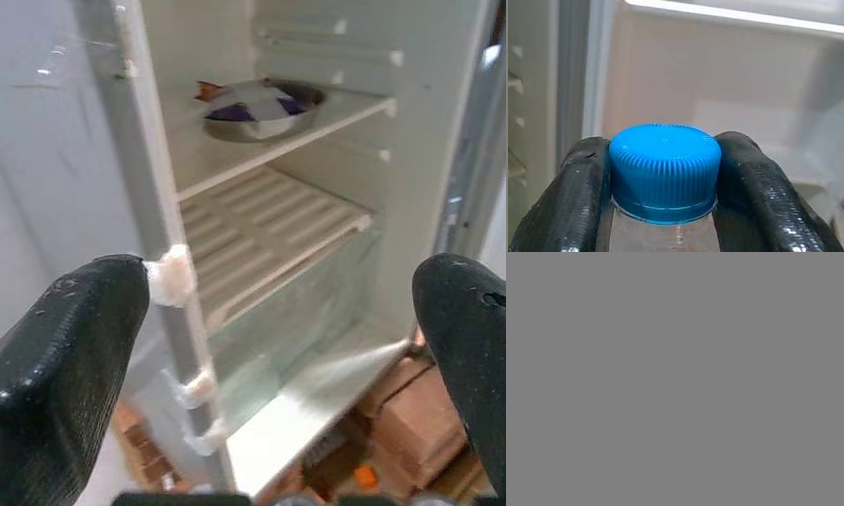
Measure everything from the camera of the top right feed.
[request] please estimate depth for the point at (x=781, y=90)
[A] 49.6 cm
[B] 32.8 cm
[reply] [A]
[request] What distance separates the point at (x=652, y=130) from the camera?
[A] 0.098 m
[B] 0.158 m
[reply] [A]
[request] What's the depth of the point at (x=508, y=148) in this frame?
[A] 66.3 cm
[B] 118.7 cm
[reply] [A]
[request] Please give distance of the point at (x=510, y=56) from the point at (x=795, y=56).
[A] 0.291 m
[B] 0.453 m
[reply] [B]
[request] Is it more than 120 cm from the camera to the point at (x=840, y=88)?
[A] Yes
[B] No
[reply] [B]
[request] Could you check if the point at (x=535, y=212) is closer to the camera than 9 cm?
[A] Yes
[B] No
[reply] [A]
